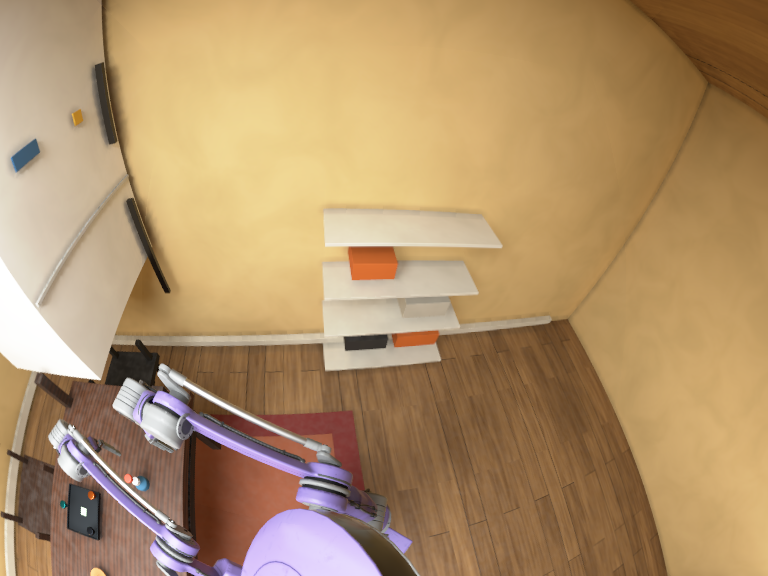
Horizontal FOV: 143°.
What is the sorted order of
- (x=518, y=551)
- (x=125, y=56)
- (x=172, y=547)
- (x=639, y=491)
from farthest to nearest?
(x=639, y=491), (x=518, y=551), (x=125, y=56), (x=172, y=547)

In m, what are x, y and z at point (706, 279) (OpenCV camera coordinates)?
(2.244, -0.059, 1.303)

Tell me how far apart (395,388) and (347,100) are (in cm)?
178.3

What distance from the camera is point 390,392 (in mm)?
2055

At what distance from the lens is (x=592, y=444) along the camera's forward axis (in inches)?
73.91

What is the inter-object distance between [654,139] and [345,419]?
2.79 m

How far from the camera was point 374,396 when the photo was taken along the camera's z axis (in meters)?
2.02

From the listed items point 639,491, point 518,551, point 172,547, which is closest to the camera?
point 172,547

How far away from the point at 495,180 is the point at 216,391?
7.139 feet

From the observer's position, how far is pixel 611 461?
1.77 m

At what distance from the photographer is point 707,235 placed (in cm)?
126.8

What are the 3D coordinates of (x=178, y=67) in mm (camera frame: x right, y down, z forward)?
(-788, -846, 782)

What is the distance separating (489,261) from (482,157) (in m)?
0.77

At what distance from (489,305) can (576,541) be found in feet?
6.49

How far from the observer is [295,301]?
1889mm

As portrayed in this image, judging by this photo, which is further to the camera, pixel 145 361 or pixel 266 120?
pixel 145 361

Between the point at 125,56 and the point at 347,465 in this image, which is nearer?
the point at 125,56

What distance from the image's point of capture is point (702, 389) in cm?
126.8

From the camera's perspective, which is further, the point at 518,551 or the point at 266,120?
the point at 518,551

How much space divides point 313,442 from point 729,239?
2.56 m

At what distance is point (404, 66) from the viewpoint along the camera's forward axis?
3.249 feet

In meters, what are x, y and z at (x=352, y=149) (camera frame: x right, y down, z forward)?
(-0.136, -0.597, 1.235)

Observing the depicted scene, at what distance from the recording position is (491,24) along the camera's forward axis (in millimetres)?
867
